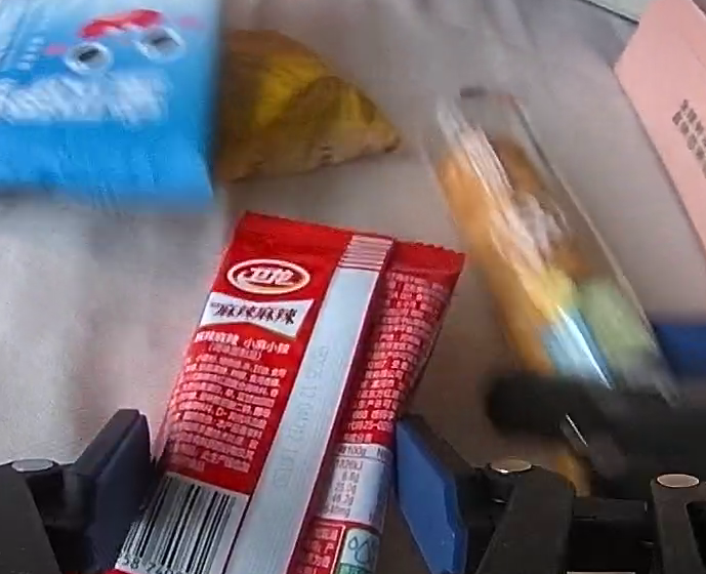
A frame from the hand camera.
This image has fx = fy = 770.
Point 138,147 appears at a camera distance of 192mm.
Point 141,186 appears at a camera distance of 188mm.
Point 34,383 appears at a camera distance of 171mm.
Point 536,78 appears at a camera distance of 370mm.
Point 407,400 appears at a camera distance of 160mm.
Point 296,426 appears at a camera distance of 152mm.
